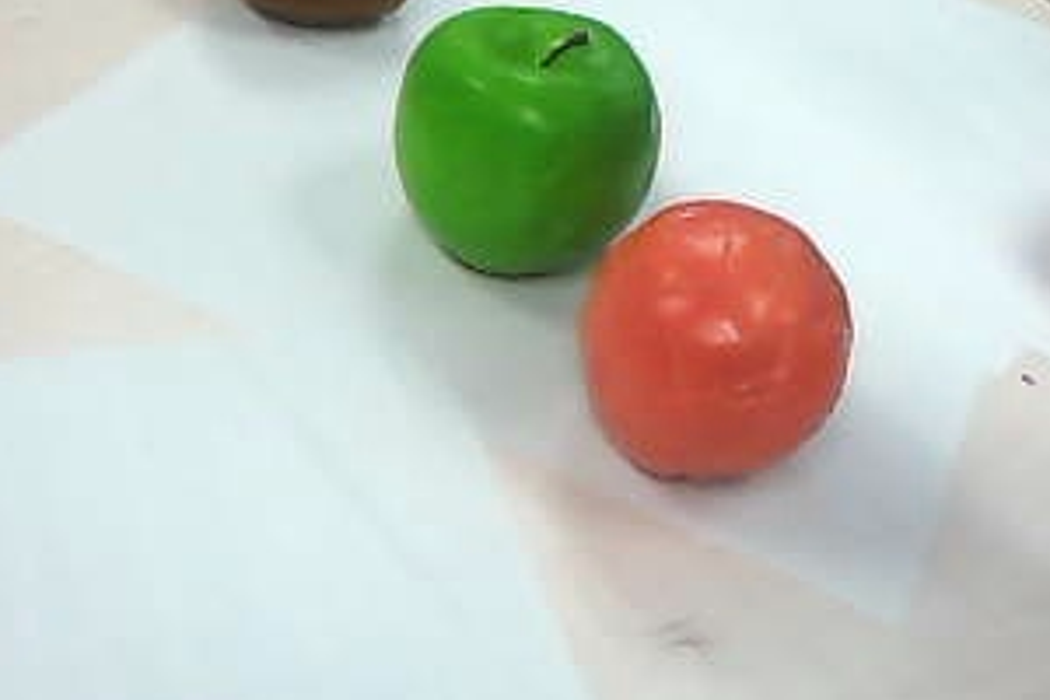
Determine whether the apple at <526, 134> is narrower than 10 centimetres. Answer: Yes.
